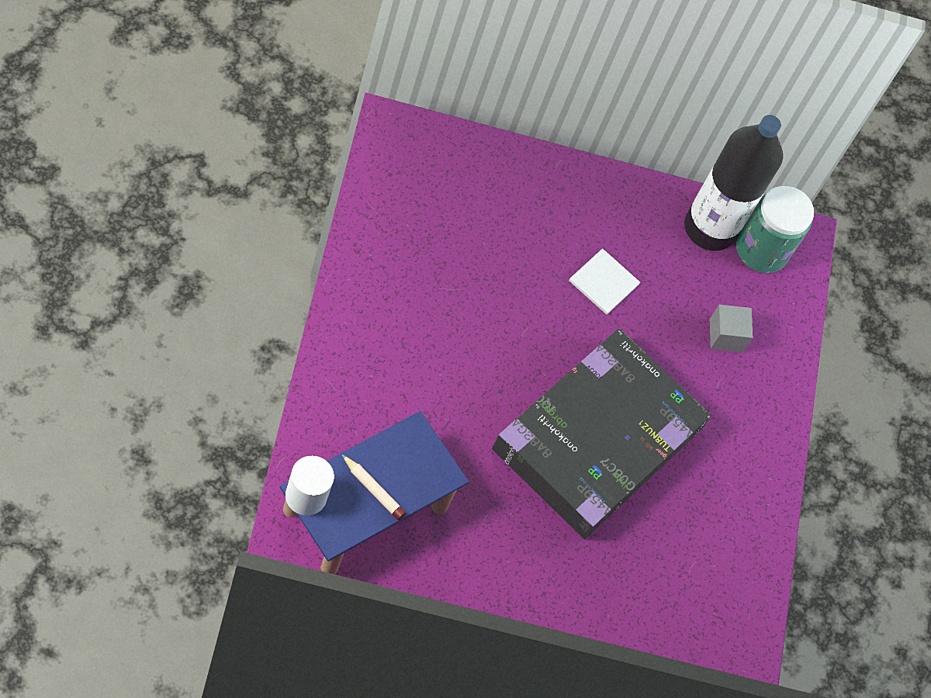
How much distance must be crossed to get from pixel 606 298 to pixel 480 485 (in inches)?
15.13

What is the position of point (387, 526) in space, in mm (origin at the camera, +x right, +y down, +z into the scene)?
(-109, 248, 3020)

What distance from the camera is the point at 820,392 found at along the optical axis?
441.2 cm

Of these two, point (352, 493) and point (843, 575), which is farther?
point (843, 575)

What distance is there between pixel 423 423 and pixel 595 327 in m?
0.375

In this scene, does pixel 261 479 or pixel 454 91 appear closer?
pixel 454 91

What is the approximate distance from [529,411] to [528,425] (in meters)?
0.023

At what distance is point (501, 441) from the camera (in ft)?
10.386

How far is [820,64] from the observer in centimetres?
342.3

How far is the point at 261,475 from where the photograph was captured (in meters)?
4.100

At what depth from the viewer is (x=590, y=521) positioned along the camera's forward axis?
122.99 inches

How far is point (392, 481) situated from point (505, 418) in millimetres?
256

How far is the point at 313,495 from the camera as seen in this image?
2.939 metres

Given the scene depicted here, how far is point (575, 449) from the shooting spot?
3171 mm

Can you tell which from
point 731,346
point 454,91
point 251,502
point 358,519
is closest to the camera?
point 358,519

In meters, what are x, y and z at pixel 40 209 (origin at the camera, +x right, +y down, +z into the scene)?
(-0.839, -0.275, 4.263)

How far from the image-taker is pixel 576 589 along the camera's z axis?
3.131 meters
